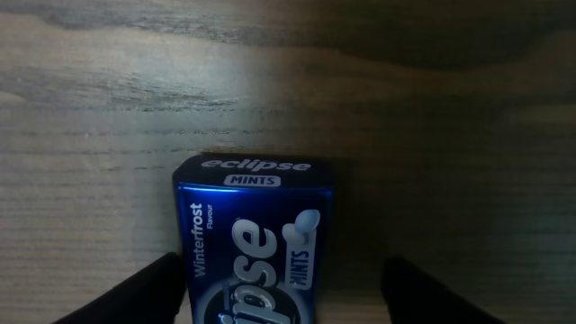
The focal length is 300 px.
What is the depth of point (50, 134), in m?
0.084
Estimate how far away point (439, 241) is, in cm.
9.9
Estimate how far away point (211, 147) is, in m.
0.086
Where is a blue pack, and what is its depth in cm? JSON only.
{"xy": [255, 198], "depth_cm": 6.8}
